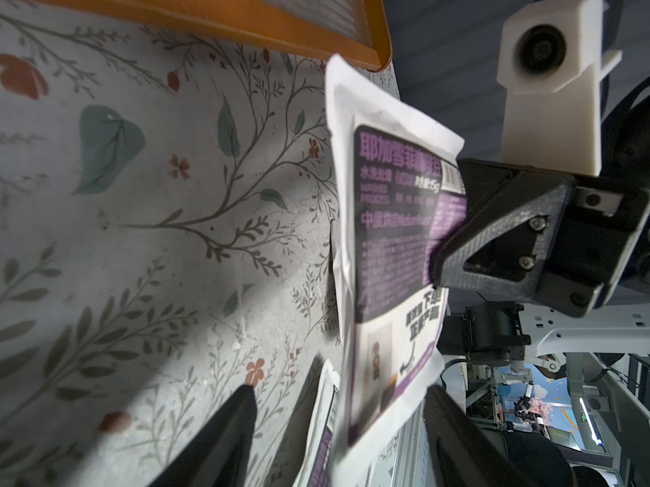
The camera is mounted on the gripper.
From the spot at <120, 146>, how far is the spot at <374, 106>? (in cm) 9.4
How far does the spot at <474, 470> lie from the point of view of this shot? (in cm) 6.1
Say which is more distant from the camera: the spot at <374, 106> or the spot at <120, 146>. spot at <120, 146>
